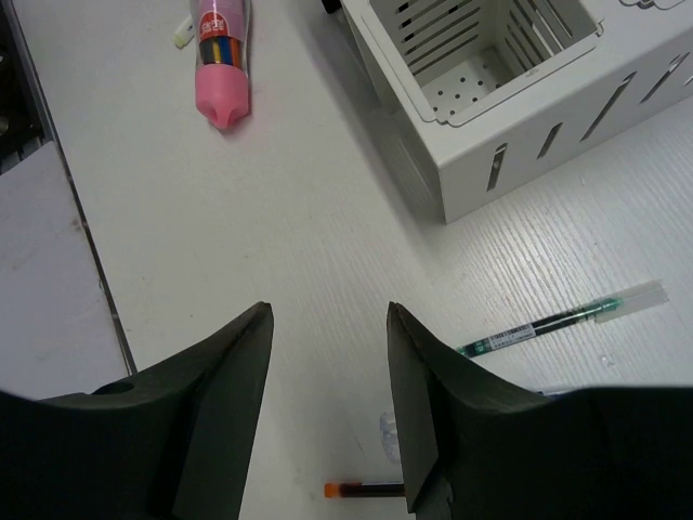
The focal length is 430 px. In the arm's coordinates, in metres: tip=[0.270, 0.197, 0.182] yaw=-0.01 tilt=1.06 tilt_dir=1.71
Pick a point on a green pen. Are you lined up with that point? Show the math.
Green pen: at (643, 297)
Going straight down, the gripper lands at: (396, 324)
Offset right in the picture ≈ 0.161 m
Offset up in the picture ≈ 0.017 m
Picture right, in the arm's axes = (cos(yaw), sin(yaw)) = (cos(-0.01), sin(-0.01)) = (1.000, -0.010)
Picture up, in the arm's axes = (-sin(yaw), cos(yaw)) = (0.010, 1.000)
Move = offset right × picture right + offset up × picture up = 0.161 × (1.000, -0.010) + 0.017 × (0.010, 1.000) = (0.161, 0.015) m
New position = tip + move = (0.270, 0.197) + (0.161, 0.015) = (0.431, 0.212) m
Distance to move = √(0.161² + 0.015²) = 0.162 m
Lined up (within 0.02 m)? 0.162 ≥ 0.02, so no
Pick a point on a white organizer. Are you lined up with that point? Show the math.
White organizer: at (506, 87)
Going straight down, the gripper lands at: (396, 324)
Offset right in the picture ≈ 0.067 m
Offset up in the picture ≈ 0.098 m
Picture right, in the arm's axes = (cos(yaw), sin(yaw)) = (cos(-0.01), sin(-0.01)) = (1.000, -0.010)
Picture up, in the arm's axes = (-sin(yaw), cos(yaw)) = (0.010, 1.000)
Move = offset right × picture right + offset up × picture up = 0.067 × (1.000, -0.010) + 0.098 × (0.010, 1.000) = (0.068, 0.097) m
New position = tip + move = (0.270, 0.197) + (0.068, 0.097) = (0.338, 0.294) m
Distance to move = √(0.068² + 0.097²) = 0.118 m
Lined up (within 0.02 m)? 0.118 ≥ 0.02, so no
